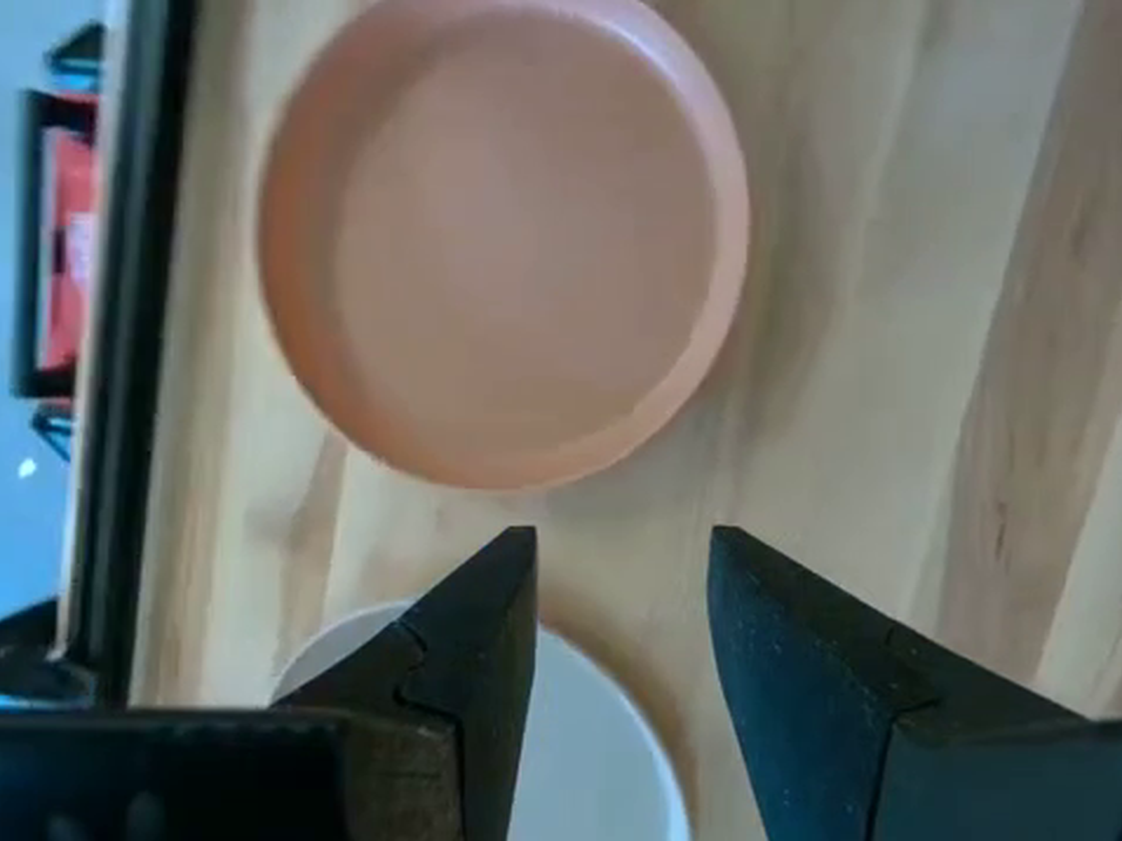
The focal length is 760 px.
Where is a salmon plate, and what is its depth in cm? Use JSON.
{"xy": [501, 236], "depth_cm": 28.8}
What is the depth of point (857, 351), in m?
0.260
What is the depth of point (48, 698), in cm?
33.3
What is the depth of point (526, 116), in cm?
28.0
